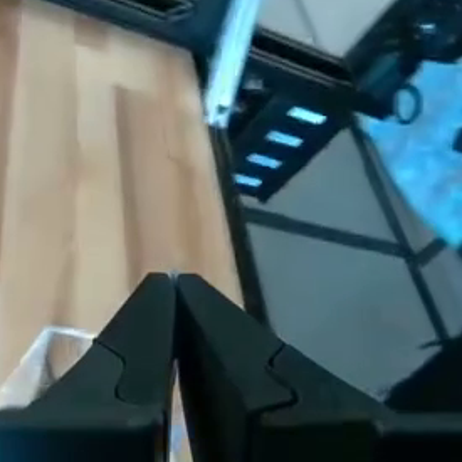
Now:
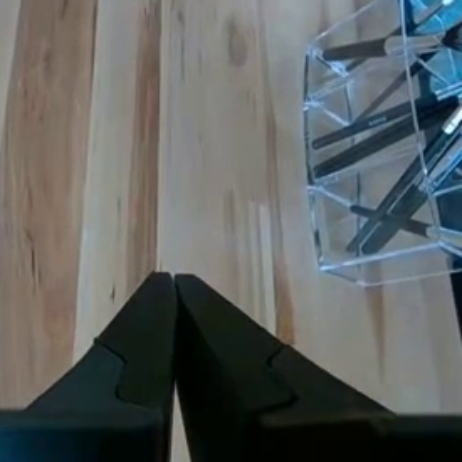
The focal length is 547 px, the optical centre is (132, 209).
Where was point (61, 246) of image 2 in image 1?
out of view
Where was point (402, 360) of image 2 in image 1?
out of view
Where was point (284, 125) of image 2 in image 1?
out of view
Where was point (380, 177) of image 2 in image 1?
out of view
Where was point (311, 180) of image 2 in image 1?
out of view
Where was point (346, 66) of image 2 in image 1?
hidden
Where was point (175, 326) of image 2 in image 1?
on the gripper
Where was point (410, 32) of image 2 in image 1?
hidden
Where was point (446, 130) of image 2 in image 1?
out of view
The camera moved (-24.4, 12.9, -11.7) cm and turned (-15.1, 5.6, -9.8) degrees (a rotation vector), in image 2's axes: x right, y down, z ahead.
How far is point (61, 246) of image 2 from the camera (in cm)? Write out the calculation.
Same point in image 1: out of view, so can't triangulate
Estimated depth ≈ 24.7 cm
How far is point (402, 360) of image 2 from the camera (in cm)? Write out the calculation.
Same point in image 1: out of view, so can't triangulate
Estimated depth ≈ 38.3 cm
